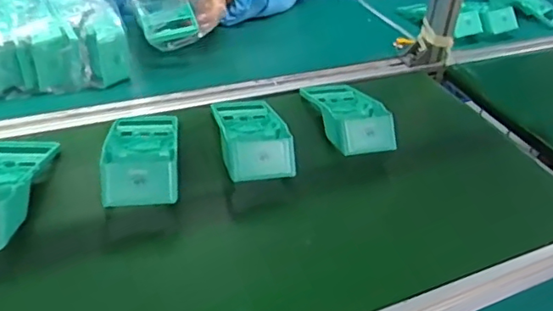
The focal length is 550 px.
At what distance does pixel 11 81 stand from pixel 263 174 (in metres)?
0.396

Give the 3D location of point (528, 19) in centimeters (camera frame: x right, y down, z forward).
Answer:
(63.6, -34.5, 133.4)

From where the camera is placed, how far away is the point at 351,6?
119.3 cm

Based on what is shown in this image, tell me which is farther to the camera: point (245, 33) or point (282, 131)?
point (245, 33)

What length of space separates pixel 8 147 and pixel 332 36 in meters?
0.664

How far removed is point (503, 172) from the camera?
631 mm

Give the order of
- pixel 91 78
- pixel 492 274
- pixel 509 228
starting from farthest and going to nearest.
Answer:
pixel 91 78, pixel 509 228, pixel 492 274

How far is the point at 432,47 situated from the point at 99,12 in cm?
56.2

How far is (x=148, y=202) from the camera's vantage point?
23.87 inches

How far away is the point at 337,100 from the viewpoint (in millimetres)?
840

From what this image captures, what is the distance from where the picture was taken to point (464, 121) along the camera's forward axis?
0.852 meters

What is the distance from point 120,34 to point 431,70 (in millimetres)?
555

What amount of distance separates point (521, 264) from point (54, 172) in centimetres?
54.5

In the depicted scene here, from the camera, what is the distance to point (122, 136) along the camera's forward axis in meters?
0.704

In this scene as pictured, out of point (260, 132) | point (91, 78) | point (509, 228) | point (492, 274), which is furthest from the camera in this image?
point (91, 78)

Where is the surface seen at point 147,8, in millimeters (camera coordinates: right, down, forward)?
(-213, -243, 921)

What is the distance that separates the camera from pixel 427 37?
0.979m

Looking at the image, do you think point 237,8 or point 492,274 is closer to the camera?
point 492,274

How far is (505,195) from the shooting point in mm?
628

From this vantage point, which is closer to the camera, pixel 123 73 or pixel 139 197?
pixel 139 197

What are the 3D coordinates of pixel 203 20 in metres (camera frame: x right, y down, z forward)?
(-0.118, -0.222, 0.908)

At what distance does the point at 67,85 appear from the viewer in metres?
0.820

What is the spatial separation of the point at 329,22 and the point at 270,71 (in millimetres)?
168
